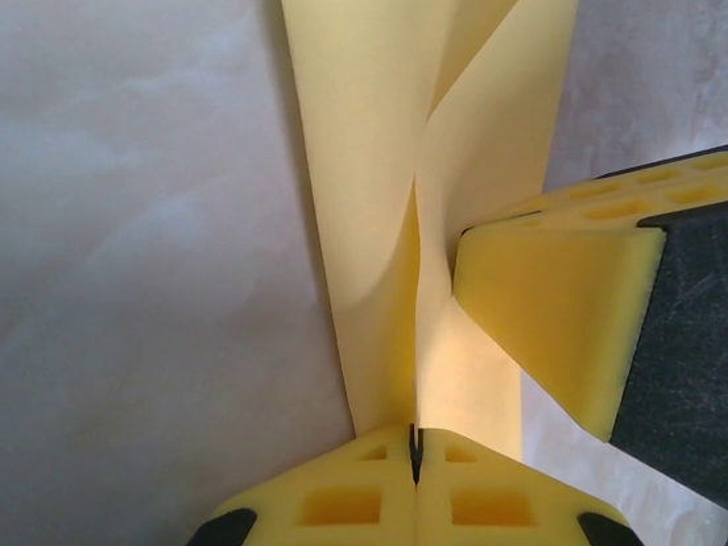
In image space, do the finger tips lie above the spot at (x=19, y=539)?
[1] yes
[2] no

[1] yes

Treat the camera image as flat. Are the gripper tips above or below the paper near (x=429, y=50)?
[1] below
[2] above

[1] below

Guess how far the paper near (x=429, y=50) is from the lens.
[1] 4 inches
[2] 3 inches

[1] 4 inches

